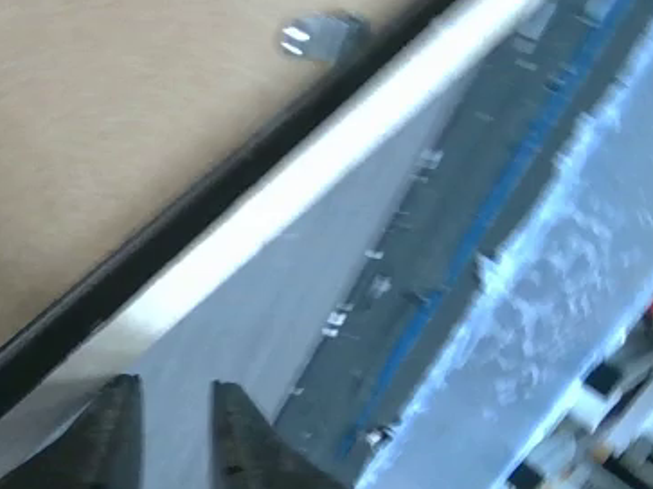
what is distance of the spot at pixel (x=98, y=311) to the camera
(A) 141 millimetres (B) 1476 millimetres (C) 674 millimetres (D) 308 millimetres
A
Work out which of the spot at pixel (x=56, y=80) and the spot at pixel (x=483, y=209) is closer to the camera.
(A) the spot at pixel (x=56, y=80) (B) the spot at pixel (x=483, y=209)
A
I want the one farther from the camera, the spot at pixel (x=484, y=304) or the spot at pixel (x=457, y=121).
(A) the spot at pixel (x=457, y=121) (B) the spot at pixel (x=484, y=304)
B
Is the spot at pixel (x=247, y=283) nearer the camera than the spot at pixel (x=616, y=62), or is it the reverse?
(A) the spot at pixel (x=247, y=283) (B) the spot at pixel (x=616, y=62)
A
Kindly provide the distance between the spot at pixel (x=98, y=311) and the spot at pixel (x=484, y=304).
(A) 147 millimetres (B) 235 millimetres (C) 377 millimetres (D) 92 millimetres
B
